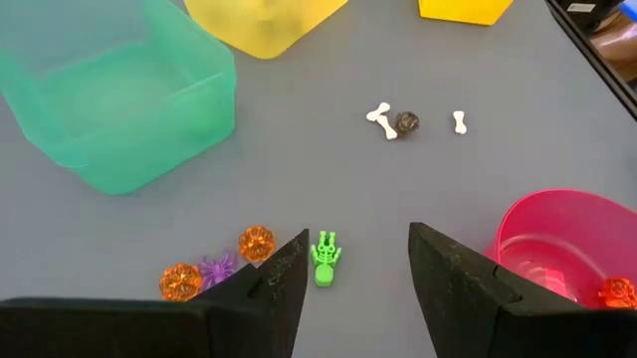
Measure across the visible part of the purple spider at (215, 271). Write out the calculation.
Real size ≈ 2.0 cm
Edges: (202, 274), (235, 267)
Size in the image = √((235 - 202)² + (274 - 267)²) = 34 px
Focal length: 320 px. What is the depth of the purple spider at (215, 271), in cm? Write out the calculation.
Depth = focal length × real size / size in the image = 320 × 2.0 / 34 = 18.8 cm
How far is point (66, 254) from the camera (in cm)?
20.1
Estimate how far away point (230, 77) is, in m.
0.218
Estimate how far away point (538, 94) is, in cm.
32.4
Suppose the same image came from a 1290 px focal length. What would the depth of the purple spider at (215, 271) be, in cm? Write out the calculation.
Depth = focal length × real size / size in the image = 1290 × 2.0 / 34 = 75.9 cm
